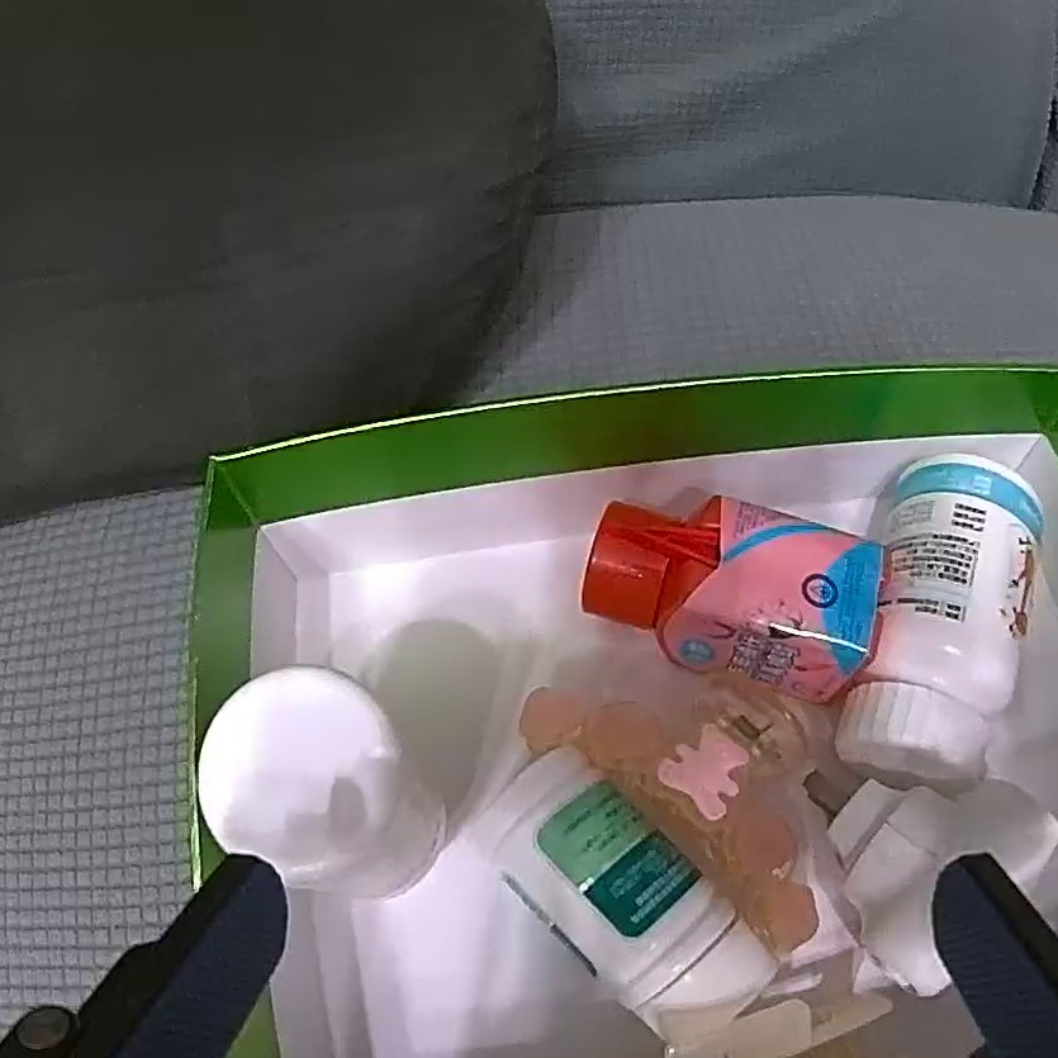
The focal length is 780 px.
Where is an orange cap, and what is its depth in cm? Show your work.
Pixel: (640, 574)
Edge pixels: (636, 626), (663, 514)
Apparent size = sqrt((663 - 636)^2 + (626 - 514)^2) = 115 px
Physical size ≈ 3.2 cm
Depth = focal length * physical size / apparent size = 780 * 3.2 / 115 = 21.7 cm
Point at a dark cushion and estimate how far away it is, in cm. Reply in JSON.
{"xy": [189, 174], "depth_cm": 18.5}
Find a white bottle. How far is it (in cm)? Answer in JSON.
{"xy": [964, 522], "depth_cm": 20.7}
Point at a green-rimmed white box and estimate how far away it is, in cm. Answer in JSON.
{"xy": [414, 1054], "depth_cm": 19.0}
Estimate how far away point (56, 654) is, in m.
0.230
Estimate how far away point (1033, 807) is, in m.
0.171
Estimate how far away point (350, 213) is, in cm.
19.5
